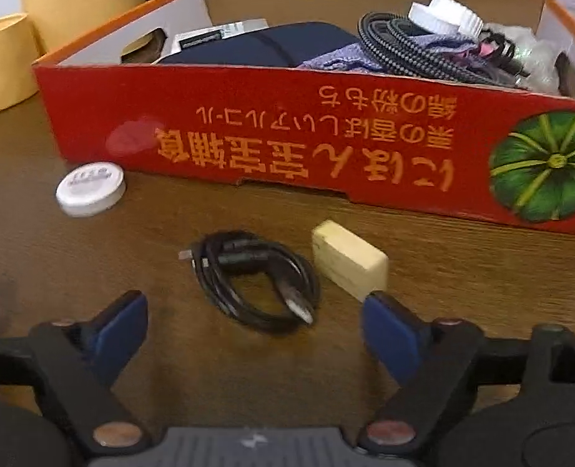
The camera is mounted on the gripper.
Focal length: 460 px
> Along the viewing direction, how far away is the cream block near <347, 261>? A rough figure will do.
173 millimetres.
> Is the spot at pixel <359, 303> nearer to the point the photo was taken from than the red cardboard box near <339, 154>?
Yes.
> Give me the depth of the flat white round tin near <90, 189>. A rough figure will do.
238 millimetres.
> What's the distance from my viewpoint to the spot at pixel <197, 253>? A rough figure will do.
177 millimetres.
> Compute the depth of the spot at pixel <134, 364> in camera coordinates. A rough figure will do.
164 millimetres.
